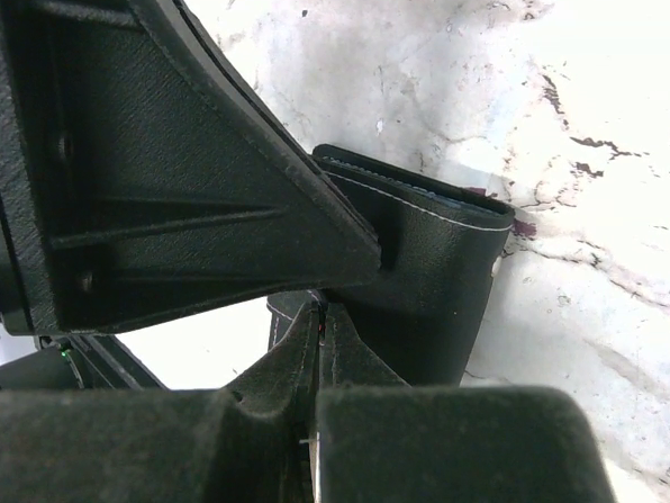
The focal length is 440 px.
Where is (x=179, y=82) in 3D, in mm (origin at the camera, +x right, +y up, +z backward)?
(-29, 32, -83)

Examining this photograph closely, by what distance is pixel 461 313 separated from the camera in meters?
0.125

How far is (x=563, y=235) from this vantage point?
117mm

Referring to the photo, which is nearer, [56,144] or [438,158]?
[56,144]

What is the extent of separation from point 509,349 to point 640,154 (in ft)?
0.218

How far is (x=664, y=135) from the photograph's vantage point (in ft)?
0.320

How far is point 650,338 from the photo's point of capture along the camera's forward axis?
0.110 metres

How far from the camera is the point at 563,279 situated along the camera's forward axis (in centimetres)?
12.0

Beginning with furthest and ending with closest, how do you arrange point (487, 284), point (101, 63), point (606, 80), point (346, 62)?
1. point (346, 62)
2. point (487, 284)
3. point (606, 80)
4. point (101, 63)

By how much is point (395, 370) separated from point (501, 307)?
3.9 cm

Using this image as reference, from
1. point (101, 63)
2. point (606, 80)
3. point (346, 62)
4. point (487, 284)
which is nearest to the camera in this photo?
point (101, 63)

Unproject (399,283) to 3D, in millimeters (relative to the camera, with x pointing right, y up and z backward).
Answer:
(19, -9, -130)

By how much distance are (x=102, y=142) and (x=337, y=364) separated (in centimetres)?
6.4

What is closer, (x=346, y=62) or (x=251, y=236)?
(x=251, y=236)

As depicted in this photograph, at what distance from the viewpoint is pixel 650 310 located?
0.109m

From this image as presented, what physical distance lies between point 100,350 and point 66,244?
0.330 metres

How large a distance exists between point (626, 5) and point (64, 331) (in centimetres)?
14.0

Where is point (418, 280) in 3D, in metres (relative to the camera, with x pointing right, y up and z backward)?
(0.024, -0.008, -0.126)

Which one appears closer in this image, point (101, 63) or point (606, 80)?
point (101, 63)

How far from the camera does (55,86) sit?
78mm

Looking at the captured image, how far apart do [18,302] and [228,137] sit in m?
0.052

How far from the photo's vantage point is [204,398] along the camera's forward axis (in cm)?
3.5

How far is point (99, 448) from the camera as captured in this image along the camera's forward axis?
31 mm
